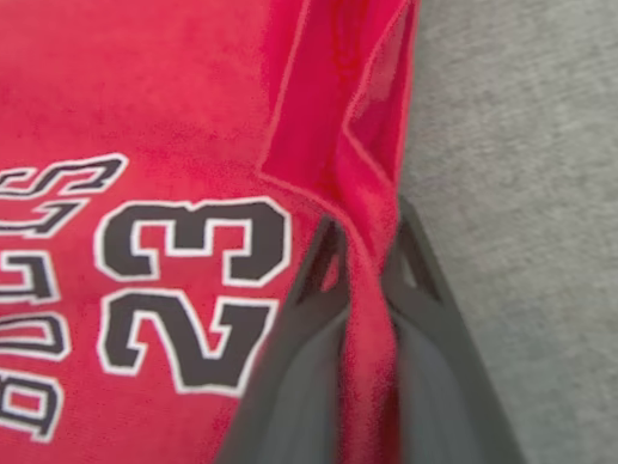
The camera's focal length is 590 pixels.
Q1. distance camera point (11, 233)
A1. Approximately 10.4 cm.

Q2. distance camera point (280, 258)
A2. Approximately 9.4 cm.

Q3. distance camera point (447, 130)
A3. Approximately 9.9 cm.

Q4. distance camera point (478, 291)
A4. Approximately 9.4 cm.

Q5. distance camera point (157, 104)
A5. Approximately 10.6 cm.

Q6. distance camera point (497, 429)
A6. Approximately 6.3 cm.

